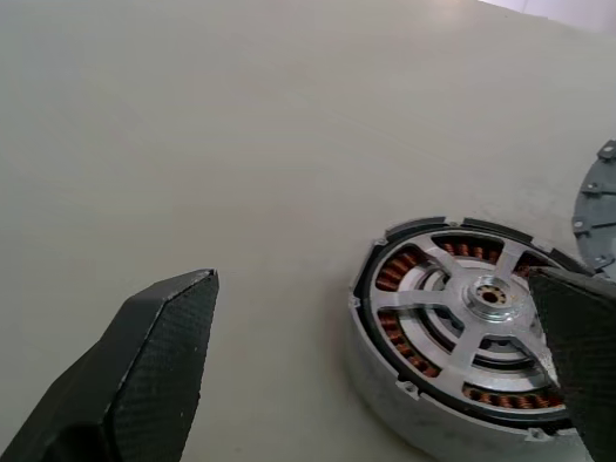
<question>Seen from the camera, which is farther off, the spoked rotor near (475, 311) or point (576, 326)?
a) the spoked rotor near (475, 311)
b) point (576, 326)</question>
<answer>a</answer>
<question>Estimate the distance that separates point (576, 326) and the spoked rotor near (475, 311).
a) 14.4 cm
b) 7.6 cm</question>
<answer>b</answer>
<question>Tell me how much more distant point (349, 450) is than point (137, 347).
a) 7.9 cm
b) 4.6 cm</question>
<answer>a</answer>
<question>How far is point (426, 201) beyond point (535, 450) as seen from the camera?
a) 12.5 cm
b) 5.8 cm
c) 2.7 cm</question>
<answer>a</answer>
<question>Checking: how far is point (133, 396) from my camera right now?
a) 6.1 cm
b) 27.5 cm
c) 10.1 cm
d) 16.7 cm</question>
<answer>a</answer>
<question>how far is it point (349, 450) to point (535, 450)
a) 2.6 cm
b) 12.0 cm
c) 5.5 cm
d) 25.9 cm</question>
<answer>c</answer>
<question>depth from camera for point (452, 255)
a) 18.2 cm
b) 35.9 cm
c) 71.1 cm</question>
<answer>a</answer>
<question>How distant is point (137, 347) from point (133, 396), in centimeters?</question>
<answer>0.7 cm</answer>
